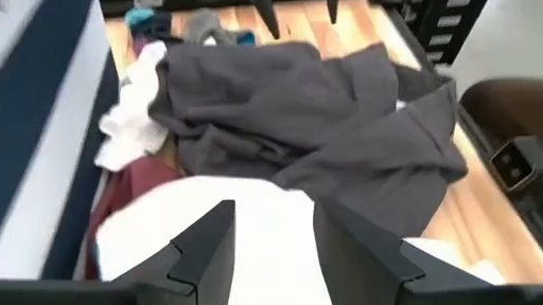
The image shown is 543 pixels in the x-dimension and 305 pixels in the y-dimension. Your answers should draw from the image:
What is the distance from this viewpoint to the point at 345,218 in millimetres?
88

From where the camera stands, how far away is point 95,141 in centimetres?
34.1

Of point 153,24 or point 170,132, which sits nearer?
point 170,132

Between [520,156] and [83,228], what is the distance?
0.446 m

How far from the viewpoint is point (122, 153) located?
1.225 ft

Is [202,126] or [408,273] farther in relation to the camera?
[202,126]

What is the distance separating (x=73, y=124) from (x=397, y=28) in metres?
0.530

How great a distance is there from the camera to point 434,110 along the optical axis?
0.396m

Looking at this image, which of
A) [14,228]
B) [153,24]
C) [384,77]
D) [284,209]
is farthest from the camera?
[153,24]

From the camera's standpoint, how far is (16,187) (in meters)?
0.204

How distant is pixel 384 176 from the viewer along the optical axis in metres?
0.371

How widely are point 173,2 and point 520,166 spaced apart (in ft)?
1.855

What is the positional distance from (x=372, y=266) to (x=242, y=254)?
8.24 inches

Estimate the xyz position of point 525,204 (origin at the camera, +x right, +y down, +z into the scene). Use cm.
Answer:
(27.1, 5.6, 38.3)

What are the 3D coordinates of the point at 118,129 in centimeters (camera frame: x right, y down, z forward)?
(-17.2, -2.6, 37.4)

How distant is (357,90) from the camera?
0.402m

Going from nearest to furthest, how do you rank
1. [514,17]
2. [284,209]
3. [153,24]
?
1. [284,209]
2. [153,24]
3. [514,17]

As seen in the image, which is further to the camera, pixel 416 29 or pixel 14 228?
pixel 416 29

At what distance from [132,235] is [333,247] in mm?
244

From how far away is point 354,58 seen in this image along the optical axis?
1.439 ft

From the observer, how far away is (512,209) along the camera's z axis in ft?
1.297

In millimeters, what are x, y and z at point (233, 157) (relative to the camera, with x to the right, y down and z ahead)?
(-41, 5, 371)

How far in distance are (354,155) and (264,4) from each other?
0.573ft
